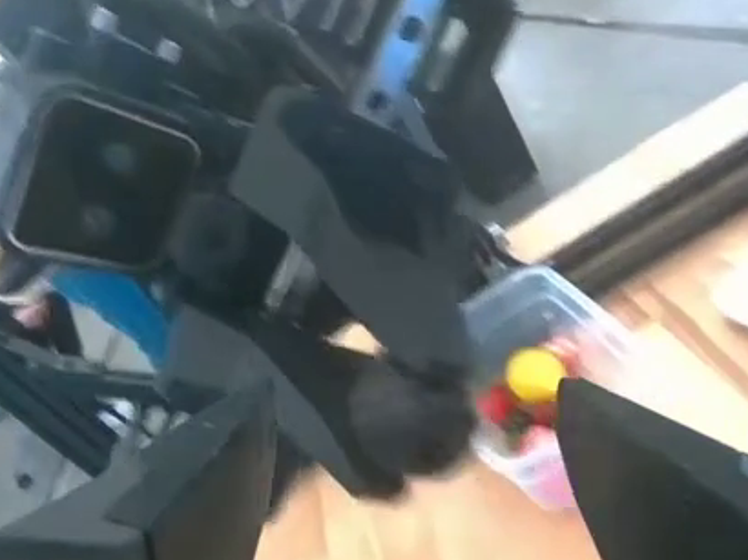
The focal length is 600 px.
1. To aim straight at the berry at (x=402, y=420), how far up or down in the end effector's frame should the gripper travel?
0.003 m down
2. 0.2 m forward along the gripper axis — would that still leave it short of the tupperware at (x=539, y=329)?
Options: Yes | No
Yes
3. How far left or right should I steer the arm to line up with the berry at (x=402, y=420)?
0.006 m left
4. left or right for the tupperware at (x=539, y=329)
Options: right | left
right
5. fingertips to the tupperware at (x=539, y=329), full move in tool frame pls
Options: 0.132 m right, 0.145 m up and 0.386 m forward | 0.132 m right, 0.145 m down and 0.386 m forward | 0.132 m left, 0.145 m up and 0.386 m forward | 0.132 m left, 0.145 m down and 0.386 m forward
0.132 m right, 0.145 m down and 0.386 m forward
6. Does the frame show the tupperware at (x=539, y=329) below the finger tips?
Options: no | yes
no
